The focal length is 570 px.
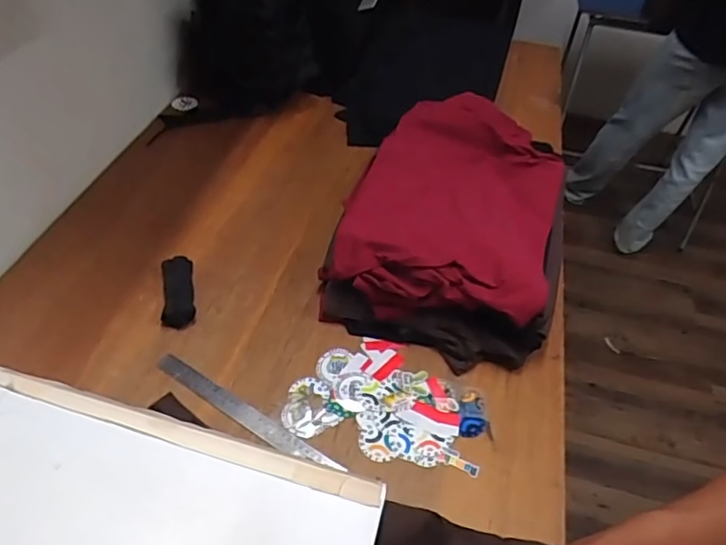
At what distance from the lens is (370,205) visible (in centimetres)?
95.8

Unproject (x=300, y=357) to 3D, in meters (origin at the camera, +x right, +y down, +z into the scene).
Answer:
(-0.095, 0.128, 0.860)

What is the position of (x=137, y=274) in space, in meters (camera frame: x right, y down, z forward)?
(-0.379, 0.003, 0.957)

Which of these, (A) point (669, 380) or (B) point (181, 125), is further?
(A) point (669, 380)

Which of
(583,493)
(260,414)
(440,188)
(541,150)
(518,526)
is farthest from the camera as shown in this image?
(583,493)

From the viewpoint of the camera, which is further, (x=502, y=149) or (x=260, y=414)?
(x=502, y=149)

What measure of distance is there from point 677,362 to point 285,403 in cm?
161.6

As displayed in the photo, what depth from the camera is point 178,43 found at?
130.2 cm

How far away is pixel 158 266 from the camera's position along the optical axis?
0.960m

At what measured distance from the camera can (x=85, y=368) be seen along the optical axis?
2.699 ft

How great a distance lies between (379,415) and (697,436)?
135.6cm

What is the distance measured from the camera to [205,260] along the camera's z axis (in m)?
0.962

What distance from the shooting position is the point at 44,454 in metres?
0.541

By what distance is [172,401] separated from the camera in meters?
0.772

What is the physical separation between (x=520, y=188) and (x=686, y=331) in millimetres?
1319

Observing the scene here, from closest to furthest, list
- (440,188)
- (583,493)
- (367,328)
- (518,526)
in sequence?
(518,526) < (367,328) < (440,188) < (583,493)

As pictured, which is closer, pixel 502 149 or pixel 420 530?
pixel 420 530

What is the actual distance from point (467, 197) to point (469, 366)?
33.6 centimetres

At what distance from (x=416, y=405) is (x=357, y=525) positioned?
29.0 cm

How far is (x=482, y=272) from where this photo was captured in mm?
814

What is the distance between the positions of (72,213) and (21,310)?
0.218m

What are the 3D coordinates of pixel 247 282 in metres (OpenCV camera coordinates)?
(-0.187, 0.016, 0.927)

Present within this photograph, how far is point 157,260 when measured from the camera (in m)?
0.966
